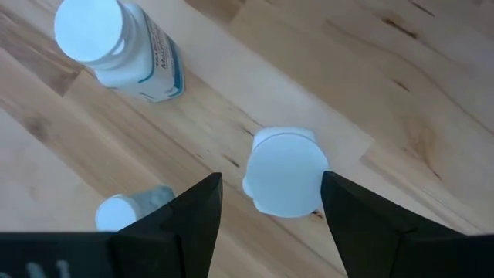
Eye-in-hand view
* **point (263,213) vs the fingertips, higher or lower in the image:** lower
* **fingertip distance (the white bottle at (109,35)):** 11 centimetres
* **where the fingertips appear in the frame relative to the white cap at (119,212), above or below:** above
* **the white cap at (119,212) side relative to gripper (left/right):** left
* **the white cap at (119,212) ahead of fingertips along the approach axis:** 3 centimetres
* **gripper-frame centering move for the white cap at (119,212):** left by 9 centimetres / down by 4 centimetres
